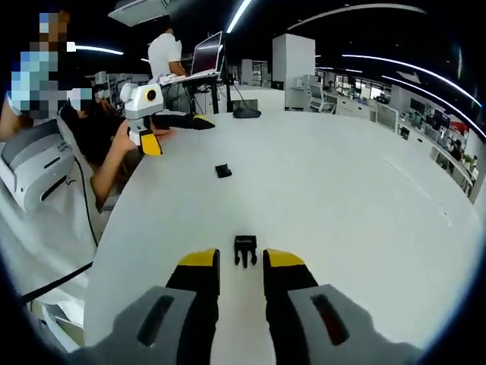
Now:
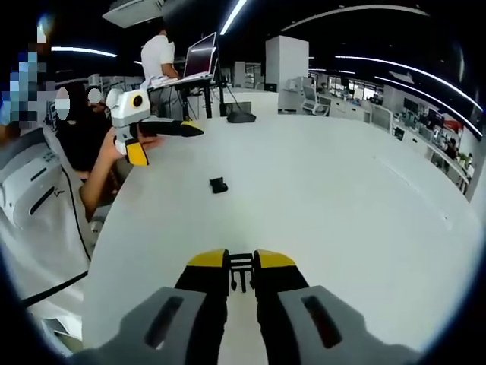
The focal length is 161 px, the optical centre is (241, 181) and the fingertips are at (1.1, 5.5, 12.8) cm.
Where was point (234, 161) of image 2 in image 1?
[240, 153]
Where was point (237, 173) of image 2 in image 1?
[242, 162]
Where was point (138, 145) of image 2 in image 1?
[152, 136]
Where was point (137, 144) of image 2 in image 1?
[151, 135]
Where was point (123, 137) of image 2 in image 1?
[137, 128]
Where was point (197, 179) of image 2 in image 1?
[205, 167]
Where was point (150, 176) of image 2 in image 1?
[161, 165]
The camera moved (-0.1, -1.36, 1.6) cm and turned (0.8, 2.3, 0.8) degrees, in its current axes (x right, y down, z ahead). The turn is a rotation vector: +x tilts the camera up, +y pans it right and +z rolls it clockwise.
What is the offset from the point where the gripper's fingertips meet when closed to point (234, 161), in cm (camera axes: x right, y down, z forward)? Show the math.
Match in image 1: (240, 153)
Lens distortion: small
Without the rotation = (240, 153) rotated by (-0.8, -2.3, -0.8) degrees = (233, 155)
Parallax in y = 155 - 161 = -6 px, too small to triangulate
Depth by eye: about 28.5 cm
Right of the camera = (x - centre x) * depth / focal length = (234 - 241) * 28.5 / 161 = -1.2 cm
Down from the camera = (y - centre y) * depth / focal length = (161 - 181) * 28.5 / 161 = -3.5 cm
Offset = (right, down, depth) - fingertips = (-1.2, -3.5, 28.5) - (1.1, 5.5, 12.8) = (-2.3, -9.0, 15.7) cm
Would closing now pinch that exact spot? no
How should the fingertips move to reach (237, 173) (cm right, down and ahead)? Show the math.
Match in image 1: (242, 162)
Lens distortion: small
Without the rotation = (242, 162) rotated by (-0.8, -2.3, -0.8) degrees = (235, 164)
Parallax in y = 164 - 173 = -9 px, too small to triangulate
Depth by eye: about 25.2 cm
Right of the camera = (x - centre x) * depth / focal length = (237 - 241) * 25.2 / 161 = -0.6 cm
Down from the camera = (y - centre y) * depth / focal length = (173 - 181) * 25.2 / 161 = -1.3 cm
Offset = (right, down, depth) - fingertips = (-0.6, -1.3, 25.2) - (1.1, 5.5, 12.8) = (-1.7, -6.8, 12.4) cm
Would closing now pinch that exact spot? no
